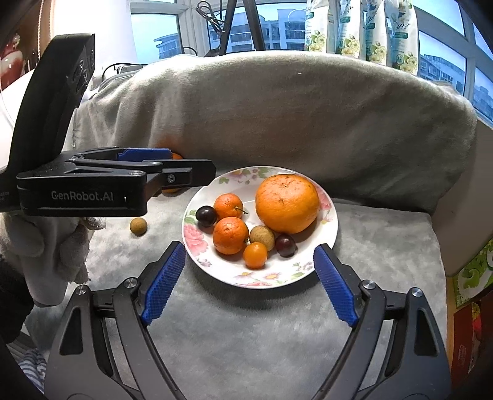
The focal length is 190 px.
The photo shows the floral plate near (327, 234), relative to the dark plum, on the right.
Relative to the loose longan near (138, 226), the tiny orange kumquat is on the right in the image.
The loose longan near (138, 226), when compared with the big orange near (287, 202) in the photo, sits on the left.
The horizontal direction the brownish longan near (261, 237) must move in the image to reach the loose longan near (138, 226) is left.
